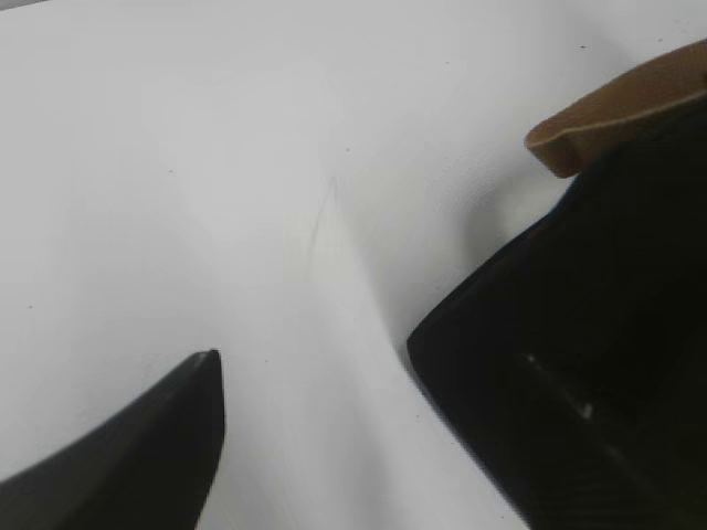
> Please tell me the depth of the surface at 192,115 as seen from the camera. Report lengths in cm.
28.6 cm
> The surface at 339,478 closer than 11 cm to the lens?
no
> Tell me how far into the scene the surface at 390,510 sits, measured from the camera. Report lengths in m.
0.206 m
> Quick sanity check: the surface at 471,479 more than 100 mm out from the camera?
yes
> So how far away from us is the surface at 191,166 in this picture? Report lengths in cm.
27.1 cm
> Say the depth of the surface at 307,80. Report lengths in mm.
307 mm
